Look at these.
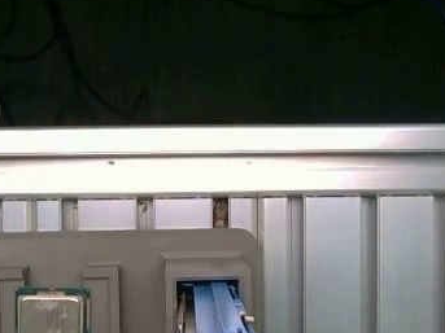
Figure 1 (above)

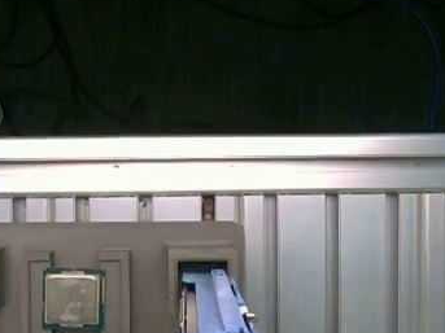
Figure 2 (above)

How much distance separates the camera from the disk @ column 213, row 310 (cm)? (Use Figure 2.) 18.5 centimeters
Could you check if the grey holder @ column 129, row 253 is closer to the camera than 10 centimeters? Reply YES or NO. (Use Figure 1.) NO
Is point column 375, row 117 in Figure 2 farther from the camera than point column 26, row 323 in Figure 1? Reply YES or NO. YES
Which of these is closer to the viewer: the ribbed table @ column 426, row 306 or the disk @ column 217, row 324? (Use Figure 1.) the disk
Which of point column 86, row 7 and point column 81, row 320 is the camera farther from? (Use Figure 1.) point column 86, row 7
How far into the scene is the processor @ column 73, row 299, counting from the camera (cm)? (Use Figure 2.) 29.8 centimeters
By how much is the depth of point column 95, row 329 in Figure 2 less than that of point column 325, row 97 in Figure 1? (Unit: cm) 83.3 centimeters
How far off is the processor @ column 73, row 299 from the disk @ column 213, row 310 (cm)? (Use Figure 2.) 14.5 centimeters
